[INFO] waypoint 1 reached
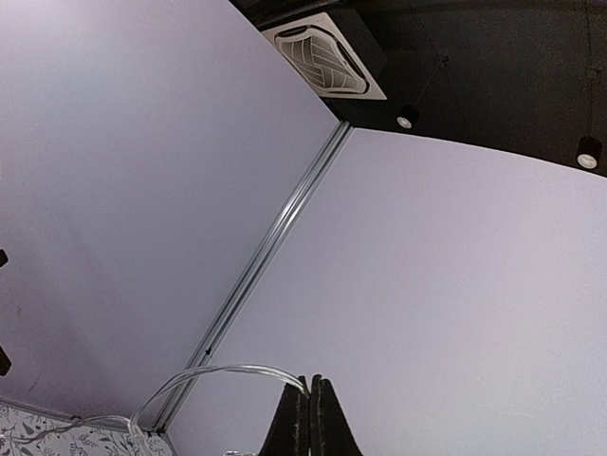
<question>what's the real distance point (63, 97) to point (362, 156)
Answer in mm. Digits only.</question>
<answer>626</answer>
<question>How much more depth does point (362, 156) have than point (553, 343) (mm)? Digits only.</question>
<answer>388</answer>
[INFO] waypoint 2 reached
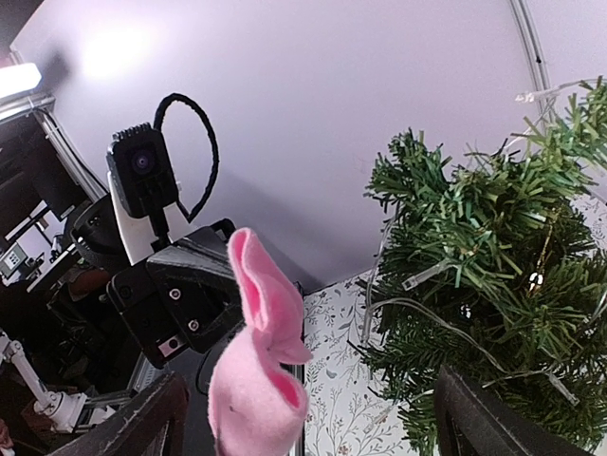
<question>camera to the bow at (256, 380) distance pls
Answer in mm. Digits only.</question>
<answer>87</answer>
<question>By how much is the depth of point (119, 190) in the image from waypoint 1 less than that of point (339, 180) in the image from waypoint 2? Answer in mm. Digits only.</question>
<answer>154</answer>
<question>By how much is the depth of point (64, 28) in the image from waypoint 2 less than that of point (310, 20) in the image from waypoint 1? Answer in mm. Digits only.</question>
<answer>1588</answer>
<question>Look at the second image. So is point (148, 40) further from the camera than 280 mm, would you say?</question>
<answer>Yes.</answer>
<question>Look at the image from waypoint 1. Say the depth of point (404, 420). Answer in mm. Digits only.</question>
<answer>413</answer>
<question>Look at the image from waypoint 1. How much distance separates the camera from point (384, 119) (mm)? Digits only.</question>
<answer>3296</answer>
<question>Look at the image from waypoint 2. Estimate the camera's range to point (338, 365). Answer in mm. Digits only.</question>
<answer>550</answer>
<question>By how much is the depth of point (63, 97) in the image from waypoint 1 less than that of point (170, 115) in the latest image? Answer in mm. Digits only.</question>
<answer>186</answer>
